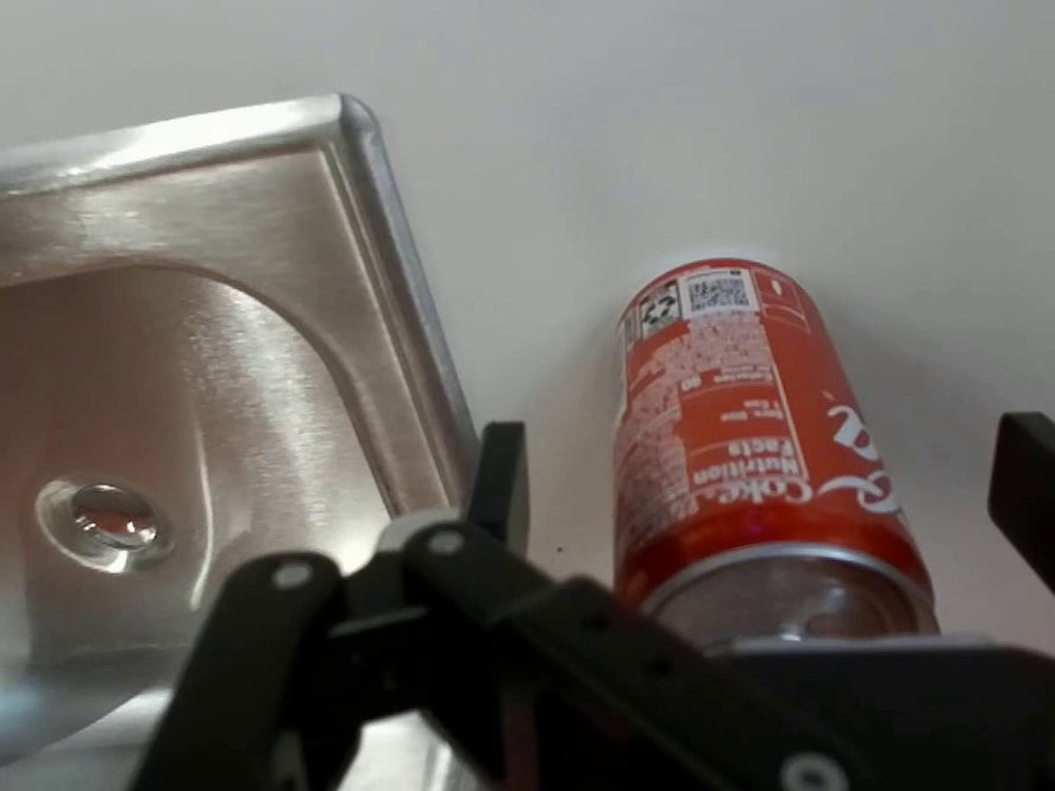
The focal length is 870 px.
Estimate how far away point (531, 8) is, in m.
0.195
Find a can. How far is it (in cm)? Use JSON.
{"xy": [765, 548], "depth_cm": 13.3}
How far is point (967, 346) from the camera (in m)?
0.230
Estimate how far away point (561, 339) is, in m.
0.236
